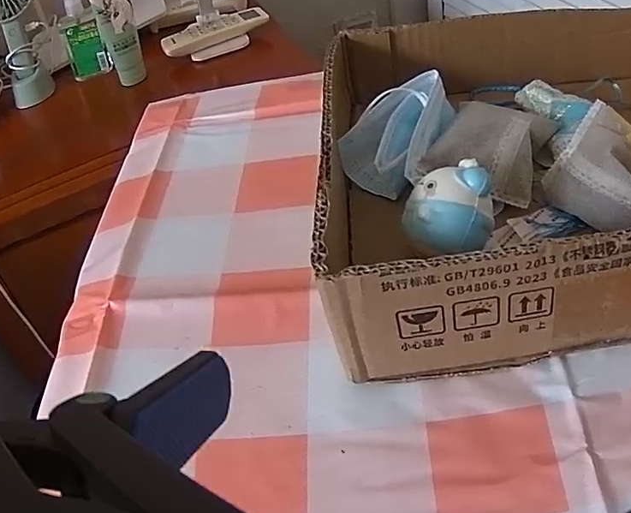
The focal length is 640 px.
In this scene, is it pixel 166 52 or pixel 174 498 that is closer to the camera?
pixel 174 498

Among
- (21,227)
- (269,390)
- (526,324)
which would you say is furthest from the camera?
(21,227)

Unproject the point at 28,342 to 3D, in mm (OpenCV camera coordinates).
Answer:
(-333, 101, 682)

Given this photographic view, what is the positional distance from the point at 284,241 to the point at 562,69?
0.243 metres

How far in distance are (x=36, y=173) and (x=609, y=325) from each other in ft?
1.820

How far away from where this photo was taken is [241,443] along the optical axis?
292 millimetres

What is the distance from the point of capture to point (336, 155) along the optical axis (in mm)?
343

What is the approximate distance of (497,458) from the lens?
0.850ft

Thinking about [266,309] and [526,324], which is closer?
[526,324]

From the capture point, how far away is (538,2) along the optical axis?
2.549 feet

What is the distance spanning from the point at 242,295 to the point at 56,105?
49.3 centimetres

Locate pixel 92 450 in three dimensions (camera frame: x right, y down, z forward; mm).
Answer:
(-31, 27, 82)

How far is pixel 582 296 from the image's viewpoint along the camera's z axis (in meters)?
0.256

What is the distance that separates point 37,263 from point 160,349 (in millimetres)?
372

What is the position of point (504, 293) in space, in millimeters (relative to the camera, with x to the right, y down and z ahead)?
(77, 16, 253)

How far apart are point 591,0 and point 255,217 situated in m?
0.534

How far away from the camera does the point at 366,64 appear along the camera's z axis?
17.25 inches

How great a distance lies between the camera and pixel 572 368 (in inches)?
11.04

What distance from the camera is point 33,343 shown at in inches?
26.89

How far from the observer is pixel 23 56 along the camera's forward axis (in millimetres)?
708

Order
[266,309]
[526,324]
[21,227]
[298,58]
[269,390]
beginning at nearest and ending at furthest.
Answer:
[526,324]
[269,390]
[266,309]
[21,227]
[298,58]

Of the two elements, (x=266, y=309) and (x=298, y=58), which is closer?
(x=266, y=309)

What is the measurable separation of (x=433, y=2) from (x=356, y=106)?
693 millimetres
